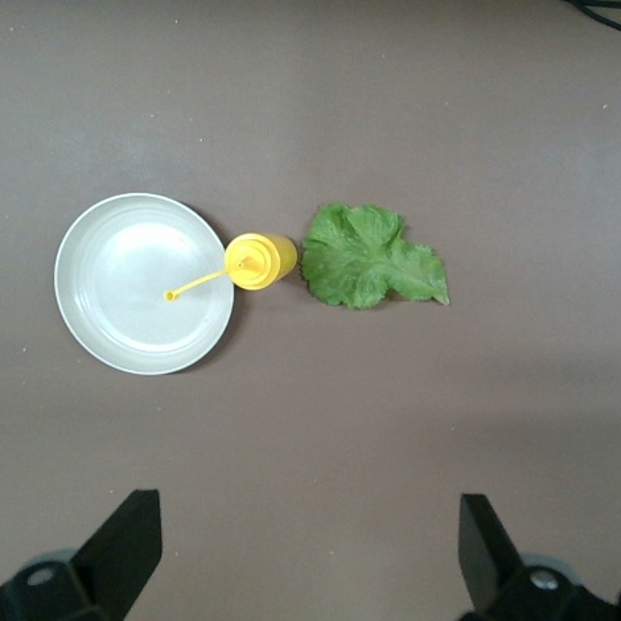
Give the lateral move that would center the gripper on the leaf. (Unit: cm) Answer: Right: 2.6 cm
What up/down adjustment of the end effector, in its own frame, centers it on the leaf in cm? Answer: Up: 8.0 cm
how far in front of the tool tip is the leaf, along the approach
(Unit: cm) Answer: About 40.4 cm
